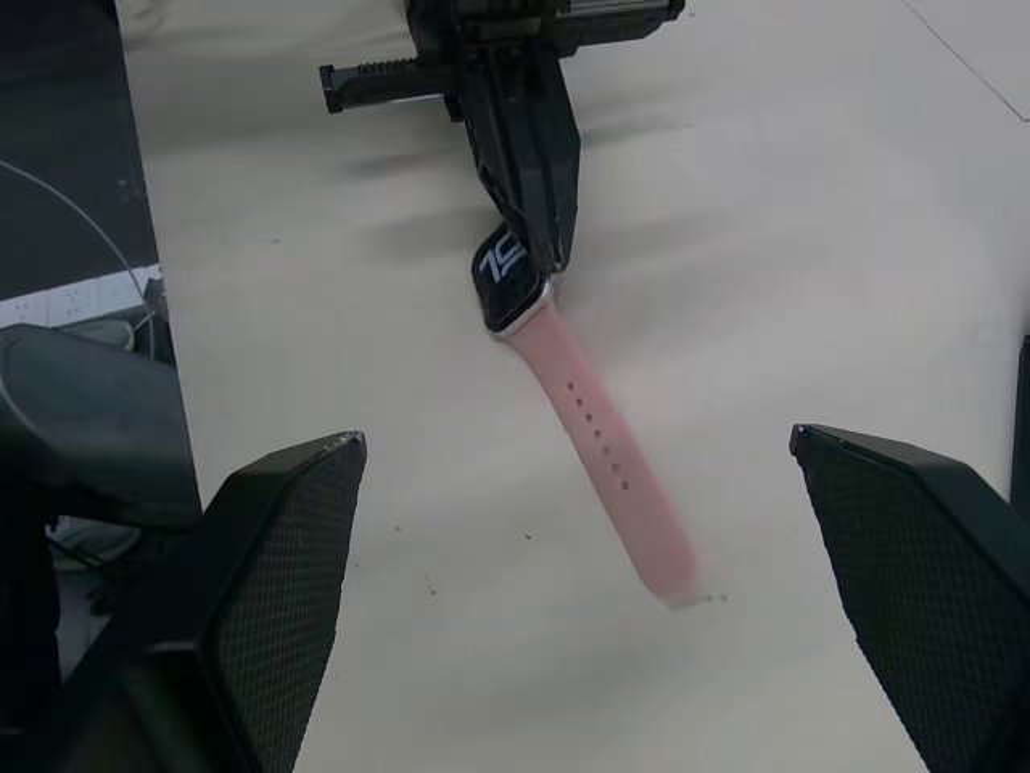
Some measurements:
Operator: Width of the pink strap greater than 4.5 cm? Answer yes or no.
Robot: no
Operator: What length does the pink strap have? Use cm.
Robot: 11 cm
